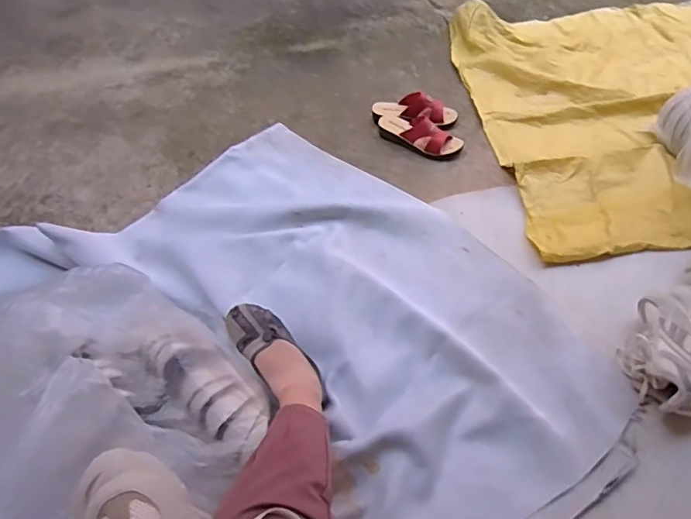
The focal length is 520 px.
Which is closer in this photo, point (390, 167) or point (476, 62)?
point (390, 167)

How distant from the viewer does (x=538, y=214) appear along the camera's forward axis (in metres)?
1.183

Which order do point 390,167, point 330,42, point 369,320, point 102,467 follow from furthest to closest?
point 330,42 → point 390,167 → point 369,320 → point 102,467

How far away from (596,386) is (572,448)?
0.138 m

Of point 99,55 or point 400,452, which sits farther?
point 99,55

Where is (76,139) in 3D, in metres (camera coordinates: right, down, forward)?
(-0.725, -0.327, 1.470)

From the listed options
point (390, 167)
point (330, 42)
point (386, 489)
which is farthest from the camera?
point (330, 42)

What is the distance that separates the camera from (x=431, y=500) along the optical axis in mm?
828

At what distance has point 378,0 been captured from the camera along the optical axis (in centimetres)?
194.3

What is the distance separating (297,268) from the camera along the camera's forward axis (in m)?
1.107

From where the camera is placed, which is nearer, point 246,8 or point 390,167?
point 390,167

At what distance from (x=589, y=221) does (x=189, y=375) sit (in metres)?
0.903

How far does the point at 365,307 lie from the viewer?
102.4 centimetres

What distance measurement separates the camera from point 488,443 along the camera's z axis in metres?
0.870

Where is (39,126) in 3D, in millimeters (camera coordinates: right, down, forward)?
(-838, -366, 1499)

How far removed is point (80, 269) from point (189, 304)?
0.220m

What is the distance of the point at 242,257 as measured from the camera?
1.122m

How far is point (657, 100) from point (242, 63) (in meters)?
1.258

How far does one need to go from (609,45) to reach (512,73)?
0.370m

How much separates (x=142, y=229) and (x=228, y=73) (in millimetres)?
726

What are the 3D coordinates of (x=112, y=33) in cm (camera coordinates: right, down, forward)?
(-77.6, -75.8, 180.9)

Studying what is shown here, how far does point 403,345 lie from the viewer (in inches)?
39.04

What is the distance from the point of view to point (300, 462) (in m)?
0.611
